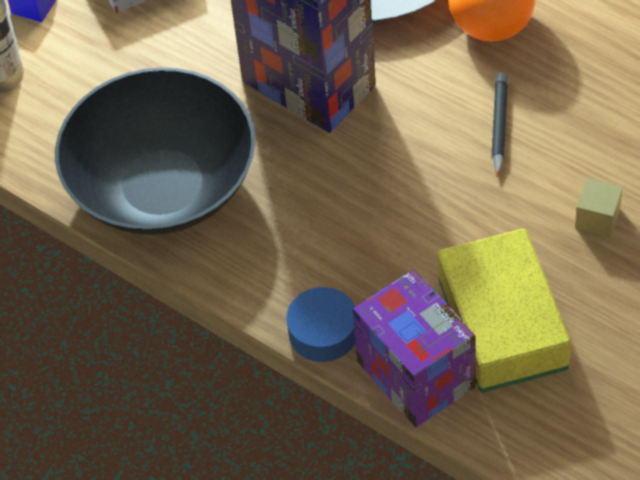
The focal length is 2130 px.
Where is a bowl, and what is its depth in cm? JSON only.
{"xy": [155, 150], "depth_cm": 177.5}
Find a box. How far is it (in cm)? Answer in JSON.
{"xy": [415, 348], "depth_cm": 156.6}
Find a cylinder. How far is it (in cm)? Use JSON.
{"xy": [321, 324], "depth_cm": 164.6}
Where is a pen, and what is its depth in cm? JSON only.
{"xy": [499, 120], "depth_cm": 176.3}
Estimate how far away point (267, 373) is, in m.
2.506
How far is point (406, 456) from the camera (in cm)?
243.2
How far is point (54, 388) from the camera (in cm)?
251.1
